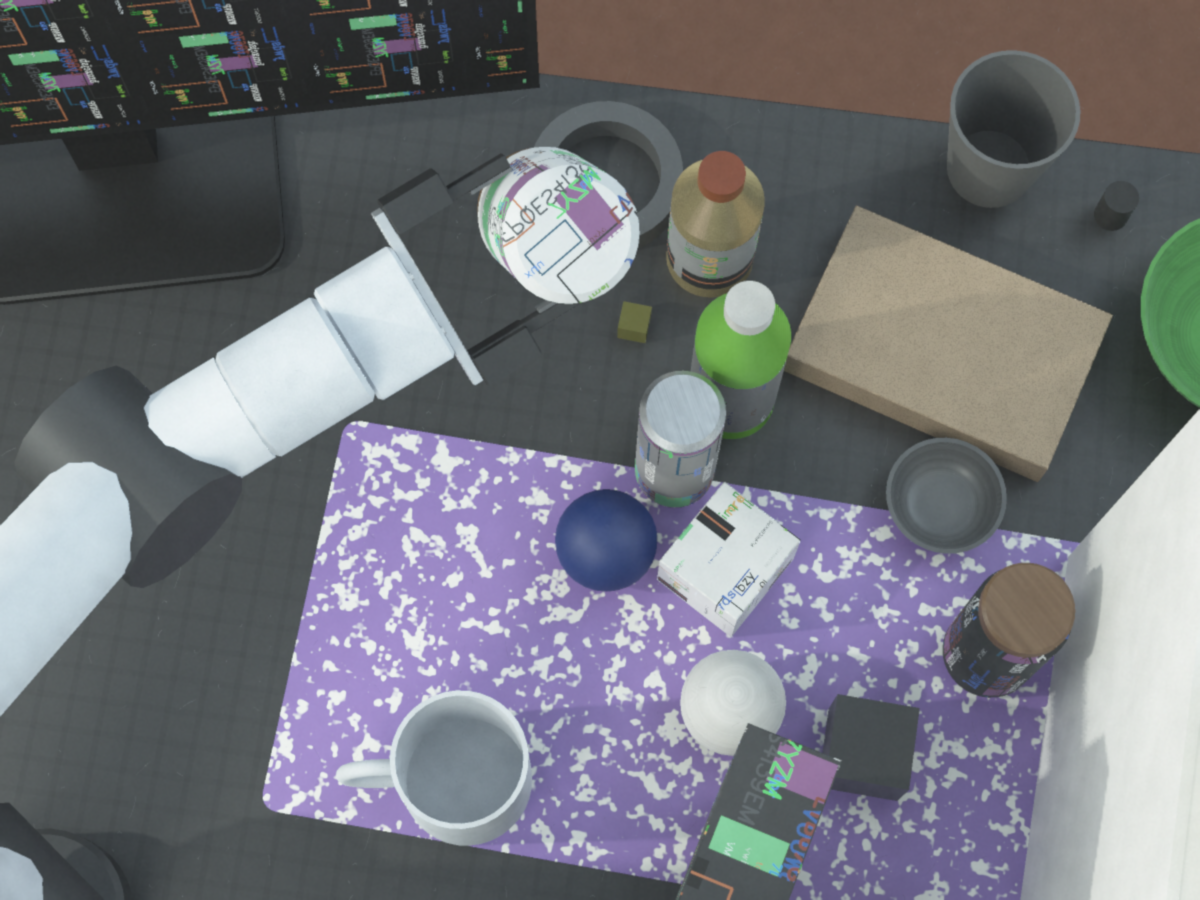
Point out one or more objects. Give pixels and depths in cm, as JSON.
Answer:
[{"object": "cube", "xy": [634, 322], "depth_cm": 143.1}]

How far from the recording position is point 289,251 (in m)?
1.466

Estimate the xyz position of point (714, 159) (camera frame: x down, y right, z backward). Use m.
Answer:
(-0.184, 0.072, -1.335)

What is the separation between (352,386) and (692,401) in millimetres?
272

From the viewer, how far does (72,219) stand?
146.1 cm

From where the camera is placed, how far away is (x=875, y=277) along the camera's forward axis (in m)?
1.429

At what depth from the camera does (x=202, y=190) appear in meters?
1.468

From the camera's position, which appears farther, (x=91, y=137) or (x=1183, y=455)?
(x=91, y=137)

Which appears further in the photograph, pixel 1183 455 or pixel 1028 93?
pixel 1028 93

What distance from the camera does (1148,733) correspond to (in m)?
1.076

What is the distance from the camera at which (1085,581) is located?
4.350 ft

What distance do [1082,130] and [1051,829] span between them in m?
1.381

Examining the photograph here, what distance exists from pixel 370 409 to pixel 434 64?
237 mm

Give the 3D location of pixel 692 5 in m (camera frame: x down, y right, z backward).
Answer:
(-0.533, 0.111, -2.532)

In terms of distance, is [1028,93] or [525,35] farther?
[1028,93]

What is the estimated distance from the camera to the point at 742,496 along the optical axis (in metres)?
1.359

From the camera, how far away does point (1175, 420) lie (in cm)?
143.3

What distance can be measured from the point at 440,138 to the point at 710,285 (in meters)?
0.224
